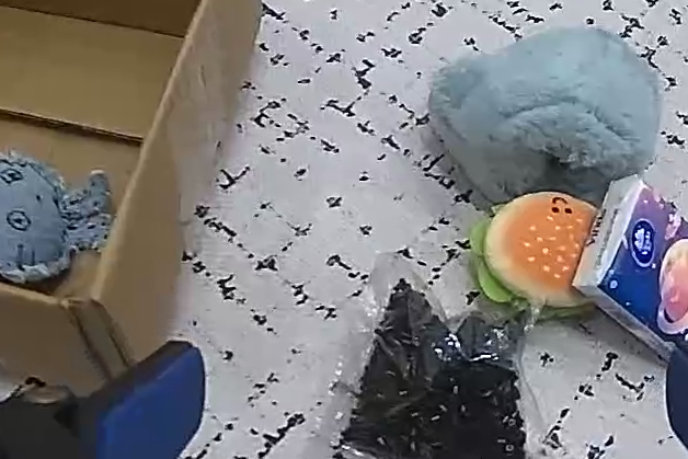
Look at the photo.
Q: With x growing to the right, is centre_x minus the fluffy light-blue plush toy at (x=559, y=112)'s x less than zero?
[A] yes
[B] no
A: [A] yes
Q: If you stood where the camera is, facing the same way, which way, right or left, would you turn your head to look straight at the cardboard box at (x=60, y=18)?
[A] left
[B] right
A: [A] left
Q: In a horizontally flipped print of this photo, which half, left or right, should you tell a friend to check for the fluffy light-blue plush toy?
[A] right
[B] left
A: [B] left
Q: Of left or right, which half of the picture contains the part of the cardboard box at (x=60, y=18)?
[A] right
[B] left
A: [B] left
